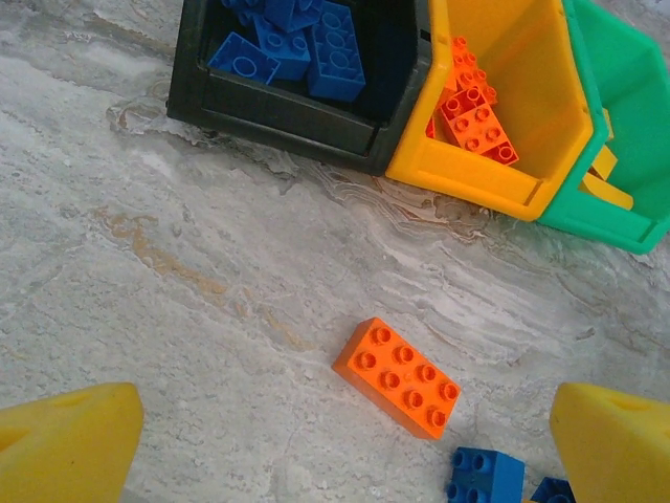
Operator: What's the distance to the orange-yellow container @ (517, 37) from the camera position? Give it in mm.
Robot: 320mm
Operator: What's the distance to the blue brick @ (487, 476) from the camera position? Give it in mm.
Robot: 204mm
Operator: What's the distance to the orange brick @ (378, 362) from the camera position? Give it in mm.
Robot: 204mm
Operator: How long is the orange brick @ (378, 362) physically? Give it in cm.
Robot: 6.5cm
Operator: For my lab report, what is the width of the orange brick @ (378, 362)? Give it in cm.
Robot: 3.4cm
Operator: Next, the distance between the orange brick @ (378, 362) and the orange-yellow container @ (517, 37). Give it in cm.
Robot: 27.9cm
